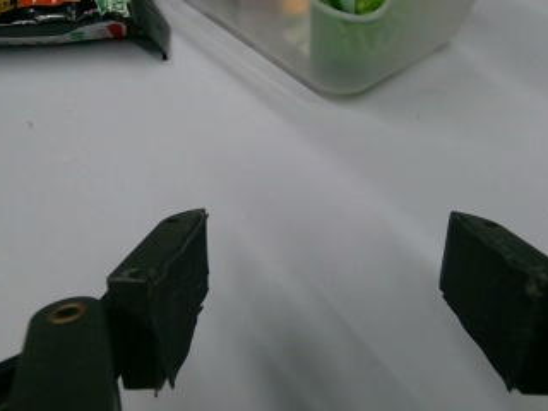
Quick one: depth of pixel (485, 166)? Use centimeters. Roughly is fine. About 18 cm
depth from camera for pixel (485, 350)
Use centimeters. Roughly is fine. About 8 cm
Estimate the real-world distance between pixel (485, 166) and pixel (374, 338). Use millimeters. About 113 mm
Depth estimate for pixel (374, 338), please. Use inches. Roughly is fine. About 5 in
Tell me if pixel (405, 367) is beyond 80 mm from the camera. Yes
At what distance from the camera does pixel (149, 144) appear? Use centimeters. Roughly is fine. About 18 cm
